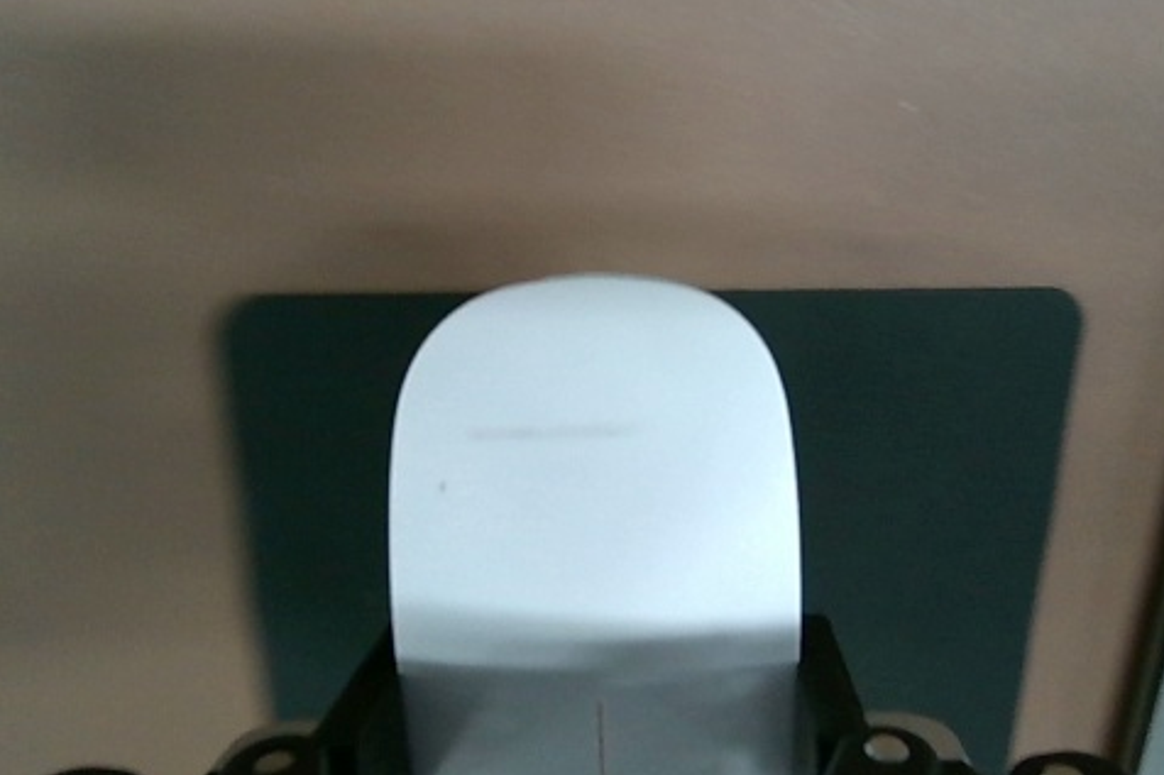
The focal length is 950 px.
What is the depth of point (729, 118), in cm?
21.0
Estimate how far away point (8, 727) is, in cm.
23.8
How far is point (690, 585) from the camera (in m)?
0.139
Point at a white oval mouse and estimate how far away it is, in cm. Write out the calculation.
Position in the image: (595, 497)
Edge pixels: (392, 576), (798, 576)
Apparent size = 798 - 392 = 406 px
True size ≈ 5.9 cm
Depth = focal length * true size / apparent size = 950 * 5.9 / 406 = 13.8 cm
